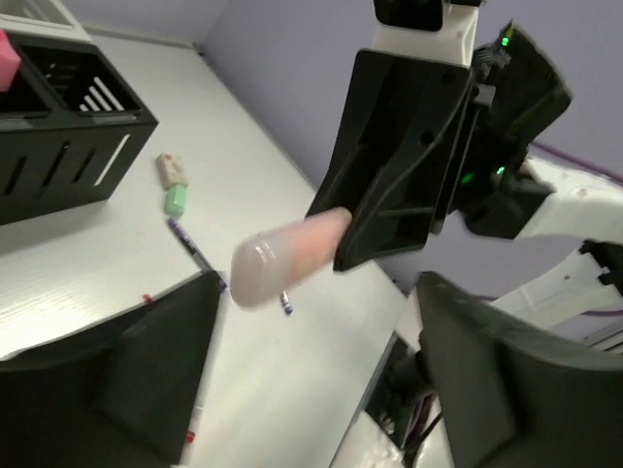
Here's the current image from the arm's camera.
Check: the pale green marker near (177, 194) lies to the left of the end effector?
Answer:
Yep.
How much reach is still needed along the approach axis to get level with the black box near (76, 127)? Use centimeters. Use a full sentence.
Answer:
Moving straight along its axis, the tool tip reaches the level of the black box near (76, 127) after 19.6 cm.
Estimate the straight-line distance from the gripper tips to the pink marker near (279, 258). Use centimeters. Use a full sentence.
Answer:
The distance separating the pink marker near (279, 258) from the fingertips is 2.4 cm.
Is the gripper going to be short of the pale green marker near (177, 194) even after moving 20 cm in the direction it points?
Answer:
Yep.
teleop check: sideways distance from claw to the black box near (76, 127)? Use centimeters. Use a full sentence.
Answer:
The lateral move that lines the hand up with the black box near (76, 127) is 20.6 cm to the left.
